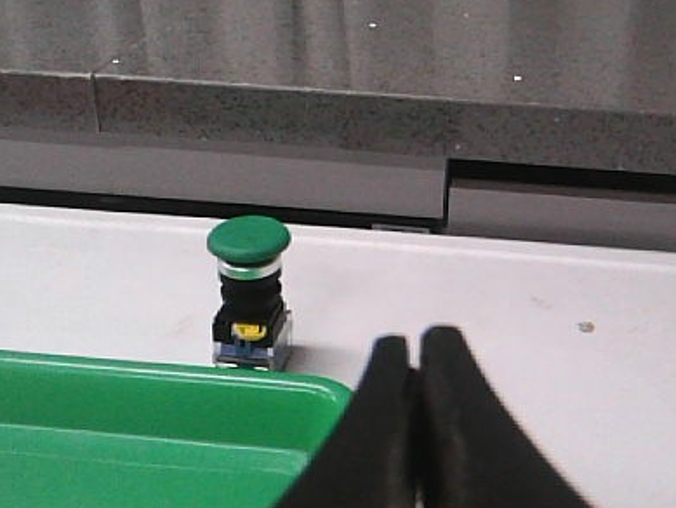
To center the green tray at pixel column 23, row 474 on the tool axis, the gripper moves 166 mm to the left and 177 mm down.
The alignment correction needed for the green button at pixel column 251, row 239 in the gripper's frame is 78 mm to the left and 101 mm down.
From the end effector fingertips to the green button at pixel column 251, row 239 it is 288 mm.
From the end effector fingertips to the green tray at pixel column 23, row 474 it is 310 mm.
